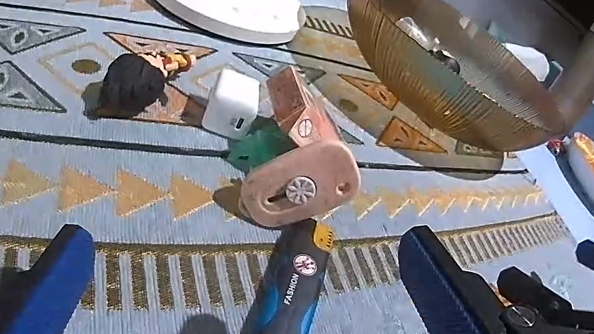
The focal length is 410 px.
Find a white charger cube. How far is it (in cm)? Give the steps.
Pixel: (231, 104)
Endpoints: (222, 136), (244, 75)
Size in pixels = √((244 − 222)² + (136 − 75)²) = 65 px
Actual size ≈ 3.7 cm
Depth = focal length × actual size ÷ size in pixels = 410 × 3.7 ÷ 65 = 23.3 cm
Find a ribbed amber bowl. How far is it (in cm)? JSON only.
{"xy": [448, 69], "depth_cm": 26.1}
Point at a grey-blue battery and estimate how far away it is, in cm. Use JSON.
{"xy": [281, 302], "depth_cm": 15.4}
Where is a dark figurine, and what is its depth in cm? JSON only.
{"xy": [133, 83], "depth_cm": 20.6}
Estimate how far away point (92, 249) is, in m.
0.106
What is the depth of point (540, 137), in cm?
27.4
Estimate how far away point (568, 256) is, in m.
0.274
